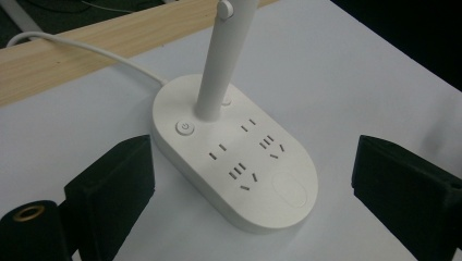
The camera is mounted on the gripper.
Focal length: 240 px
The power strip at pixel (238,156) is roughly 10.0cm across.
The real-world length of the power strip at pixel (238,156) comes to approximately 17.3cm.
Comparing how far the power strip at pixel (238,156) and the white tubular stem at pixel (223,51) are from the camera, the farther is the power strip.
